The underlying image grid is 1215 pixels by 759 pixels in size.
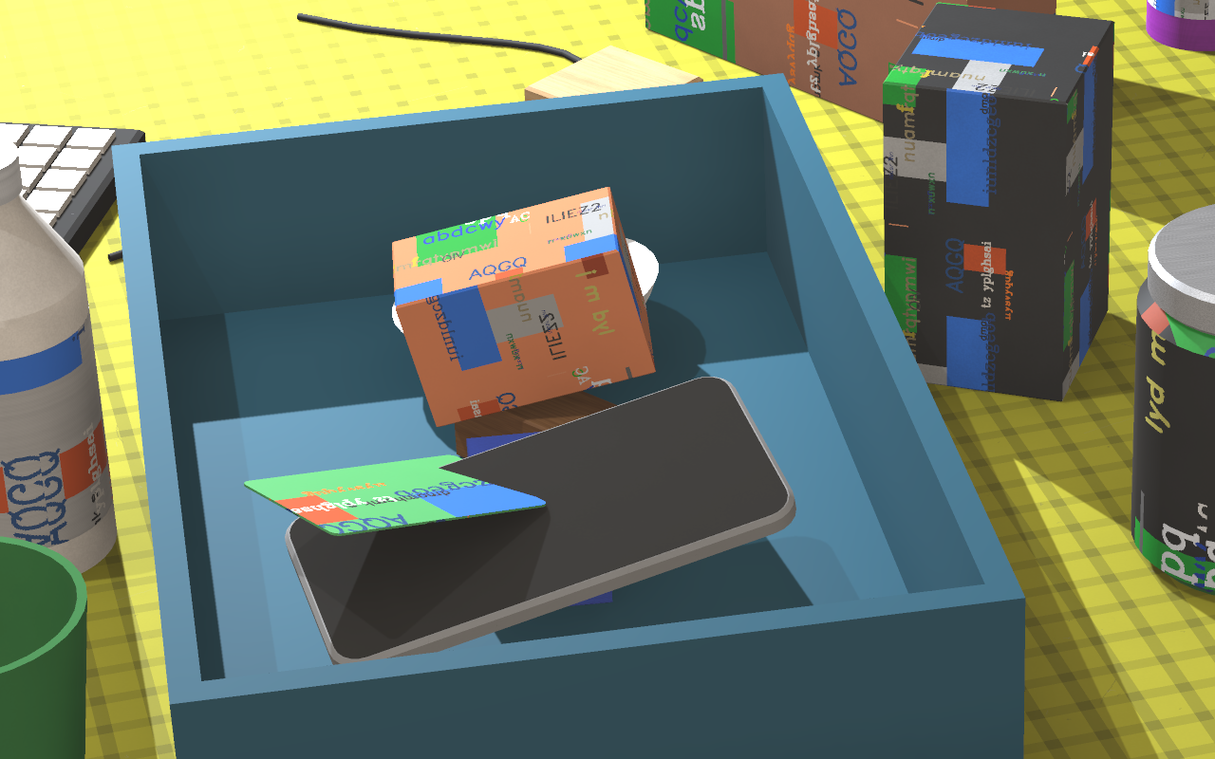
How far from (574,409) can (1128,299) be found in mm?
244

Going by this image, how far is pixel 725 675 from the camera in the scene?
118.0 centimetres

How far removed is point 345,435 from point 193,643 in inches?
10.02

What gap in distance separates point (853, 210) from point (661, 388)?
163mm

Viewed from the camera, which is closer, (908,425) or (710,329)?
(908,425)

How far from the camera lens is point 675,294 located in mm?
1509

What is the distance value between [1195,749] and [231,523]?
35.5cm

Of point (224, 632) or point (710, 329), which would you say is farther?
point (710, 329)

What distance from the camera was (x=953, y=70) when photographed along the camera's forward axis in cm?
139.6

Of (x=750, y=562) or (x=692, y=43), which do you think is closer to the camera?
(x=750, y=562)

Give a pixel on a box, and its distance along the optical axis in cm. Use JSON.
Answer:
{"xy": [1000, 195], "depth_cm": 139.7}

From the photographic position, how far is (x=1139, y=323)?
129.4 cm

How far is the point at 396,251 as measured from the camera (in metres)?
1.375

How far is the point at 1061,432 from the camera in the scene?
1412mm

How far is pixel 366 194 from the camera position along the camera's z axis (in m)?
1.496

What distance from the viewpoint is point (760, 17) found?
5.471 feet

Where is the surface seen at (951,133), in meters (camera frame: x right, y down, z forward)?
(0.123, -0.088, 1.391)

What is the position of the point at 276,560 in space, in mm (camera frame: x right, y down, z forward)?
(-115, 63, 1355)
